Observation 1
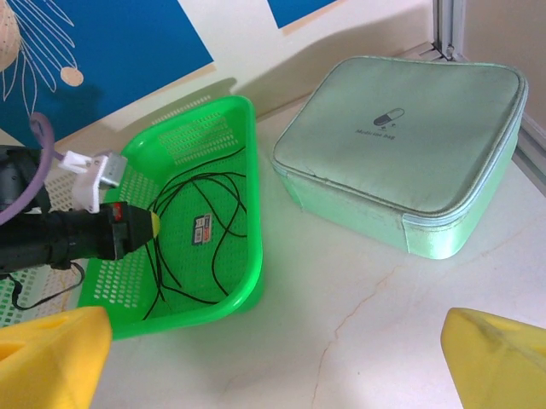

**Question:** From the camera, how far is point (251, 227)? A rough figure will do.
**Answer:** Its depth is about 390 mm.

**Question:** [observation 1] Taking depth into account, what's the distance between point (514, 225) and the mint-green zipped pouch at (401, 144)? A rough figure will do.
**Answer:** It comes to 154 mm.

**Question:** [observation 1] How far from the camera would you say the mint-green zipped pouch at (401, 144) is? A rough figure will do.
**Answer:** Somewhere near 382 mm.

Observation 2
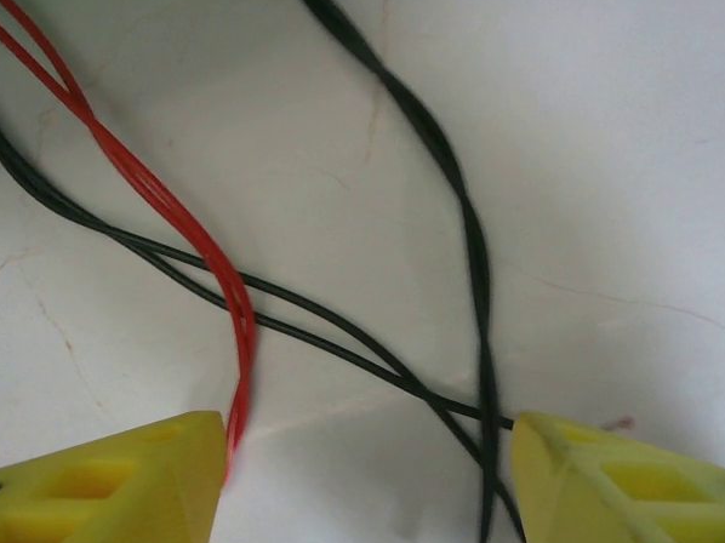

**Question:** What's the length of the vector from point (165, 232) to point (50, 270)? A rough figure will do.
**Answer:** approx 45 mm

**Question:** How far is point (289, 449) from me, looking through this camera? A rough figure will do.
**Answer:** Roughly 164 mm.

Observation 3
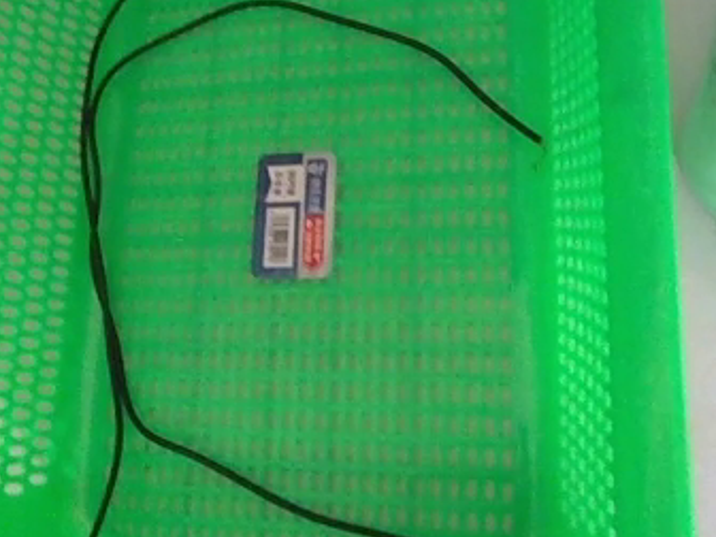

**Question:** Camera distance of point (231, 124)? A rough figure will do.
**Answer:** It's roughly 371 mm from the lens.

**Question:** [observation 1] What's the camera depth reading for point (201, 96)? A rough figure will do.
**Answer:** It's about 637 mm away.

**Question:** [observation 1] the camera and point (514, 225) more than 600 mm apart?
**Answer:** No

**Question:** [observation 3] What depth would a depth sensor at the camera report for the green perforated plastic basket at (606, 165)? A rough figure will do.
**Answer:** The camera is 245 mm from the green perforated plastic basket at (606, 165).

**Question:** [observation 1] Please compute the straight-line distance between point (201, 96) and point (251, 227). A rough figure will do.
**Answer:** Close to 356 mm.

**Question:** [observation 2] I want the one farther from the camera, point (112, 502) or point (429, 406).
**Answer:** Point (429, 406), by depth.

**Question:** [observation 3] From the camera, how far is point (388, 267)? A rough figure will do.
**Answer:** Looks like 341 mm.

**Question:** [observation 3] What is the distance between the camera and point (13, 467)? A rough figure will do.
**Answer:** The camera is 325 mm from point (13, 467).

